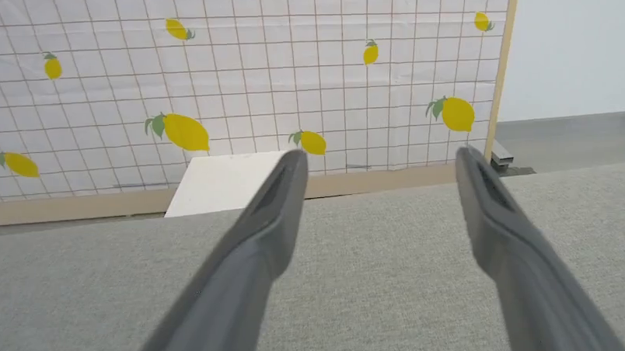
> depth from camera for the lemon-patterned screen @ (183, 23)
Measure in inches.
27.4 inches
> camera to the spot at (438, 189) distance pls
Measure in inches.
14.1 inches
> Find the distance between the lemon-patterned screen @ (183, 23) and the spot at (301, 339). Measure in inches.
25.1 inches
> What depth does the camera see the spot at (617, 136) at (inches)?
41.0 inches
